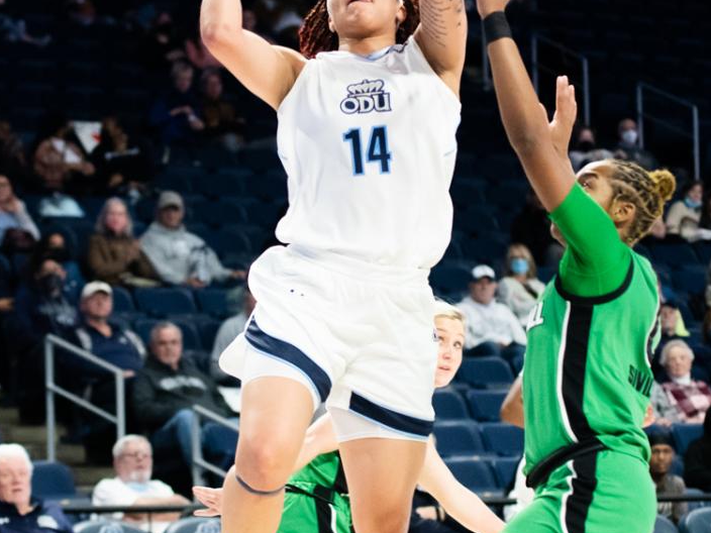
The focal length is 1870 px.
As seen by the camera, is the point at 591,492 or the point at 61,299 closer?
the point at 591,492

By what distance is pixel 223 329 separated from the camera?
459 inches

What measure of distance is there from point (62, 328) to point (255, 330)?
7431mm

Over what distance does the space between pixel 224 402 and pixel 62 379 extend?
111cm

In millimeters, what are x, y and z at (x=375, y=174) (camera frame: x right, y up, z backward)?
(48, 227, -4585)

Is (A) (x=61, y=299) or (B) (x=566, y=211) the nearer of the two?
(B) (x=566, y=211)

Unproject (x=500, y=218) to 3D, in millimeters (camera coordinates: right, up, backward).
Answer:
(1209, 400, -15559)

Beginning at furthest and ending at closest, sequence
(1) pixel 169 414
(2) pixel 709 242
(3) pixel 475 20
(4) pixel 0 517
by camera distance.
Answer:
1. (3) pixel 475 20
2. (2) pixel 709 242
3. (1) pixel 169 414
4. (4) pixel 0 517

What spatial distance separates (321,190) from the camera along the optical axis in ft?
15.2

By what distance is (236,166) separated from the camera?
51.1ft

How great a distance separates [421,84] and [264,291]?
66 centimetres

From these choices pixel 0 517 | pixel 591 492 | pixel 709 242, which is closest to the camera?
pixel 591 492

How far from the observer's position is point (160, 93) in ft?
52.6

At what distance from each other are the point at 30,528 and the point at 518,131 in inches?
207

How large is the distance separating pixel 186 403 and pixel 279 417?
22.3 feet

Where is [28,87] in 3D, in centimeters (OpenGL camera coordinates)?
(-274, 150, -1570)

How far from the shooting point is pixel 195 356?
1171 cm

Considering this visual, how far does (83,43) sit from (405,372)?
507 inches

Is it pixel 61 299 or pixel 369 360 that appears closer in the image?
pixel 369 360

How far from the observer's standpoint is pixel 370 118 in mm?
4613

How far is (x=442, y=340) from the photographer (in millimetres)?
6212

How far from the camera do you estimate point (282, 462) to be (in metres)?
4.47

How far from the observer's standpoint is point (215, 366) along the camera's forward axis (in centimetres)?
1167
